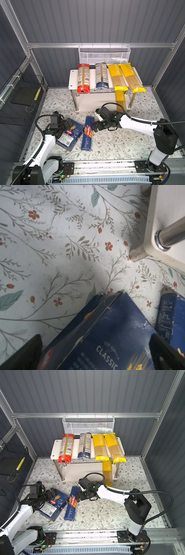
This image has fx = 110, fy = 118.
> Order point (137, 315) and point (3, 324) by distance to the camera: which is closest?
Point (137, 315)
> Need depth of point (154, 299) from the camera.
21.8 centimetres
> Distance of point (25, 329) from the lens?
14.5 centimetres
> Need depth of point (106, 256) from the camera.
19.8 centimetres
